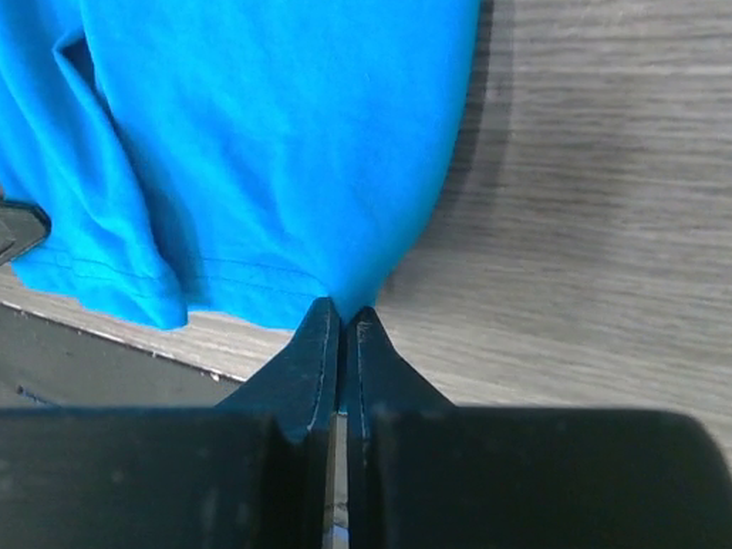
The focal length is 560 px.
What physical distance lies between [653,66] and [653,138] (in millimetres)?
15

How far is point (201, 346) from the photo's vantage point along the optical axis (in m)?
0.224

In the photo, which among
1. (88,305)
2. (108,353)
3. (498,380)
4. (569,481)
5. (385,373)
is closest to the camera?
(569,481)

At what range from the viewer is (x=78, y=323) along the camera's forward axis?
0.870 feet

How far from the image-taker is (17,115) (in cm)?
20.3

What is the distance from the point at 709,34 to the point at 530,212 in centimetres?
5.0

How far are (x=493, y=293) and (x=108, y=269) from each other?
0.471 feet

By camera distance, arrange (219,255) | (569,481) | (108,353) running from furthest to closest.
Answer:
(108,353) → (219,255) → (569,481)

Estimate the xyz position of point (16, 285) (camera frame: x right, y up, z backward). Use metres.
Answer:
(-0.180, -0.006, -0.281)

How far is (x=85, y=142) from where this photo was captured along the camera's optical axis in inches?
7.41

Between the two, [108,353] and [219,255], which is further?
[108,353]

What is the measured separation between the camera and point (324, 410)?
80 millimetres

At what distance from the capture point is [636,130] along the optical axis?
116 mm

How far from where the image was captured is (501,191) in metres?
0.136

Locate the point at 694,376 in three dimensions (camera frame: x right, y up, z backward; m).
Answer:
(0.077, -0.024, -0.132)

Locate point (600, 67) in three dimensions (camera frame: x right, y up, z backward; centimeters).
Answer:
(4.9, 4.3, -11.4)

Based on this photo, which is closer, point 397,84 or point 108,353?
point 397,84

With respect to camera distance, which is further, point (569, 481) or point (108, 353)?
point (108, 353)

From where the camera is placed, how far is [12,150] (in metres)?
0.213

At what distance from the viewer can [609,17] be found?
11.0 cm

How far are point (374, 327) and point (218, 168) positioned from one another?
0.254 ft

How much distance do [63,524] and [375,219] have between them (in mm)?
123
